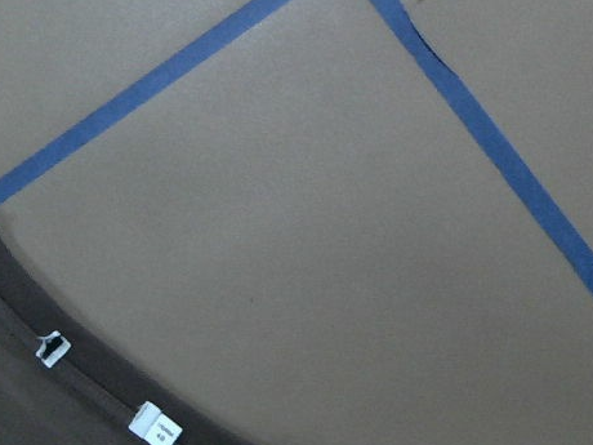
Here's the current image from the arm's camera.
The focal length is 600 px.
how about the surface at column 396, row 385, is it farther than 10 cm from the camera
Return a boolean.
true
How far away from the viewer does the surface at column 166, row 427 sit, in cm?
I'd say 23.4 cm.
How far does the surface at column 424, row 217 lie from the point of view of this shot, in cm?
24.3 cm, roughly.
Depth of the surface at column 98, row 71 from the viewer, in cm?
I'd estimate 26.2 cm.
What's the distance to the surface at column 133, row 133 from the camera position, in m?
About 0.256 m from the camera.
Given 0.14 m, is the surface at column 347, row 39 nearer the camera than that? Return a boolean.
false
